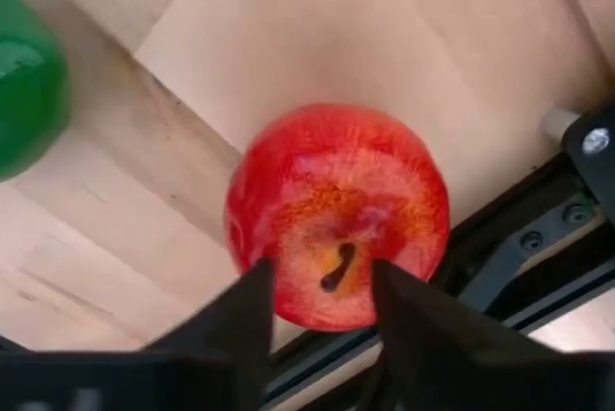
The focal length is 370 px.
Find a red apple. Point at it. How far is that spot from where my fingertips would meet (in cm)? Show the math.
Where the fingertips would meet: at (329, 272), depth: about 10.9 cm
Red apple: at (337, 199), depth: about 9.9 cm
Ahead = object depth - fingertip depth = 9.9 - 10.9 = -1.0 cm
Right of the fingertips: about 0.1 cm
Down from the fingertips: about -2.1 cm
Total distance = sqrt(ahead^2 + right^2 + down^2) = sqrt((-1.0)^2 + 0.1^2 + (-2.1)^2) = 2.3 cm
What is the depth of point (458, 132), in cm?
16.1
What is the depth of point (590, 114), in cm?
13.9
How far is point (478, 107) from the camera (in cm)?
15.5
